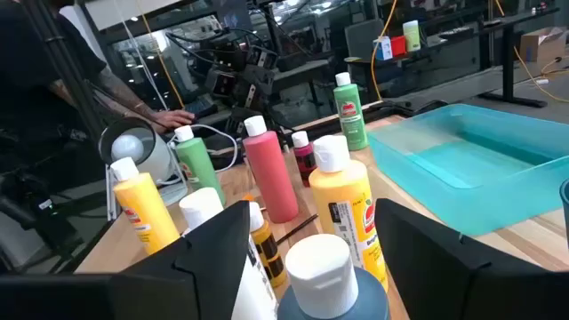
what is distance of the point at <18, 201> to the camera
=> 71.5 cm or so.
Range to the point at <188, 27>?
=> 366.2 cm from the camera.
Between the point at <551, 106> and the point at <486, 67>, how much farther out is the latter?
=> Just about 132.3 cm.
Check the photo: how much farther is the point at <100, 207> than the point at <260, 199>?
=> That's about 19.3 cm.
